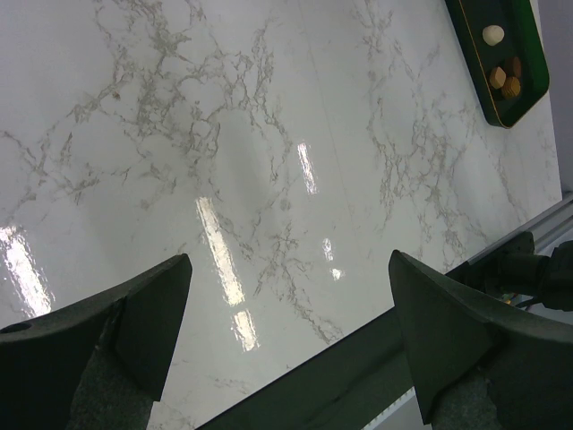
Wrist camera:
how far away is pixel (277, 202) from the camera in this shot
Measure in m.
Answer: roughly 0.356 m
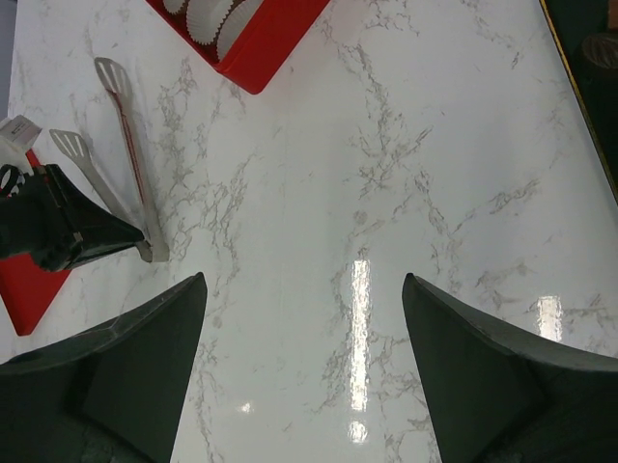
how far away is pixel (251, 123) from the camera in this shot
Measure in m.
Answer: roughly 0.407 m
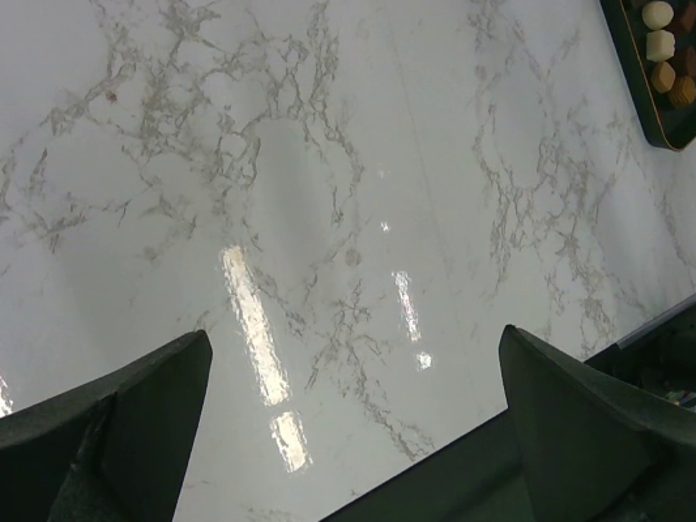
how far away is pixel (370, 67) from the camera in this shot
Measure in m.
Answer: roughly 0.369 m
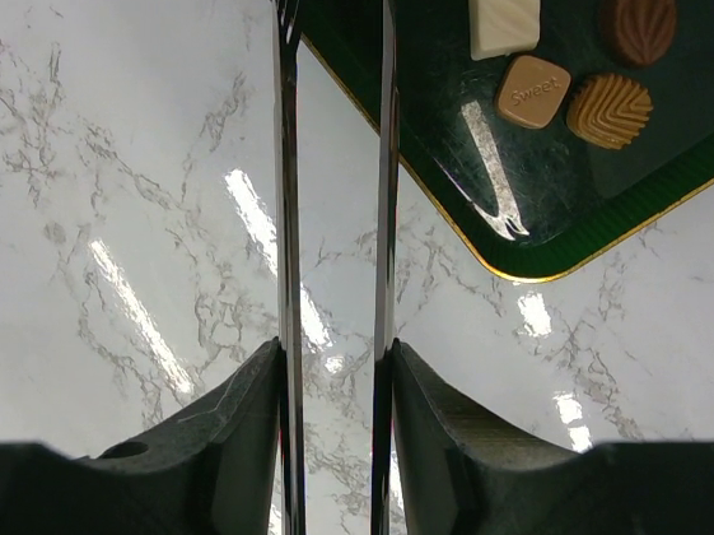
how far away is pixel (14, 214) from the camera in this shot
Measure in m.
Answer: roughly 0.270 m
